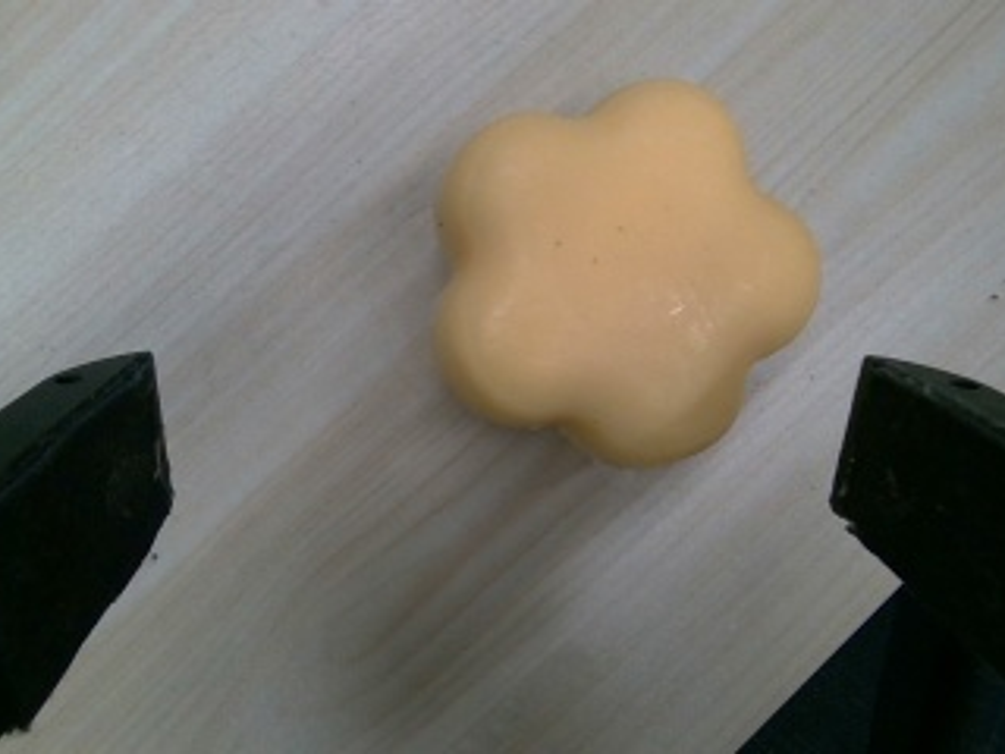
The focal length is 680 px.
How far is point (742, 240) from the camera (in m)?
0.11
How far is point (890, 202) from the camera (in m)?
0.14
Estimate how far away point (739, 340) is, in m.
0.11
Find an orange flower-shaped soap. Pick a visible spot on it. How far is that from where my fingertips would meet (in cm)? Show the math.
Where the fingertips would meet: at (517, 416), depth ≈ 11.2 cm
Orange flower-shaped soap: at (639, 268), depth ≈ 10.4 cm
Forward = object depth − fingertip depth = 10.4 − 11.2 = -0.8 cm
Right of the fingertips ≈ 1.8 cm
Down from the fingertips ≈ -2.3 cm
Distance = √(forward² + right² + down²) = √((-0.8)² + 1.8² + (-2.3)²) = 3.0 cm
